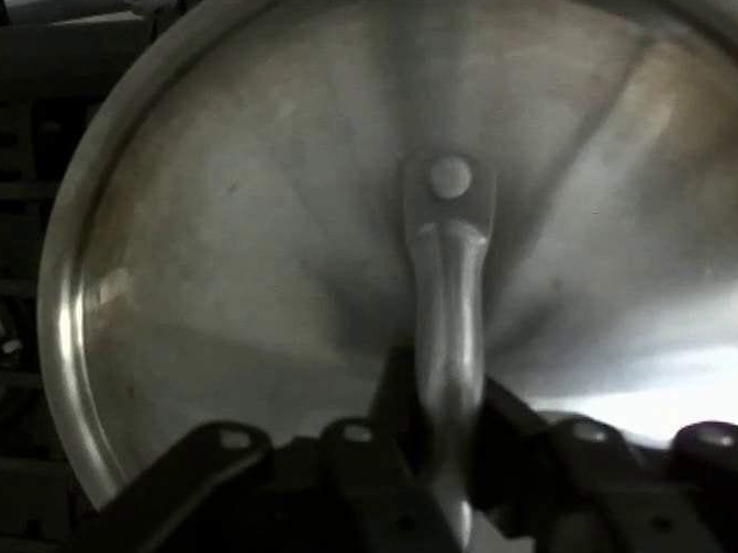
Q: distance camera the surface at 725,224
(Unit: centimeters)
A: 18.2
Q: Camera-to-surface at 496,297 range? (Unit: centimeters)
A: 17.8
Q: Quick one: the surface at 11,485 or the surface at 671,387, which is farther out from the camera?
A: surface at 11,485
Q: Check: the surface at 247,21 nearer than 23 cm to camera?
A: yep
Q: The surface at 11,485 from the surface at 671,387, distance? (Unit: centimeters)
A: 40.1
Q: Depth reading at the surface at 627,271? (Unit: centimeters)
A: 18.0
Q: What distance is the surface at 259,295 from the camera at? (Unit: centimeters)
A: 18.9
